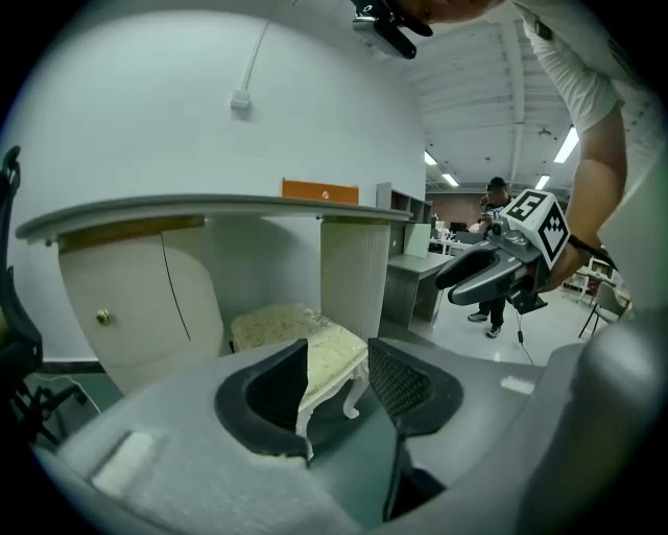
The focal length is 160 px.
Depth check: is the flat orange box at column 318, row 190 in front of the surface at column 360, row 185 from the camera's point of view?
yes
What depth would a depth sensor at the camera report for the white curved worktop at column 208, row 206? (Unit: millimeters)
196 millimetres
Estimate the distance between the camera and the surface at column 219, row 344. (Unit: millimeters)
374 millimetres
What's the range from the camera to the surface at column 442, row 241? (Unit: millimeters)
3107 millimetres
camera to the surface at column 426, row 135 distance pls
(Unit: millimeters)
2284 millimetres
